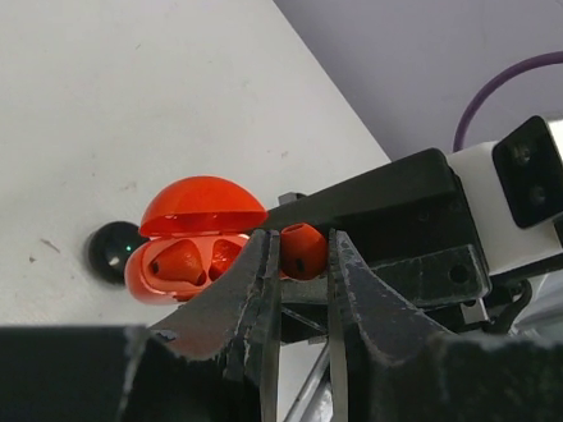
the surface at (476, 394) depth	31 millimetres
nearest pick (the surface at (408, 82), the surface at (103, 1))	the surface at (103, 1)
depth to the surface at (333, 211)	213 millimetres
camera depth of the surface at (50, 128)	397 millimetres
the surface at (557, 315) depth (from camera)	789 millimetres
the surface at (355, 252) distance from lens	124 millimetres
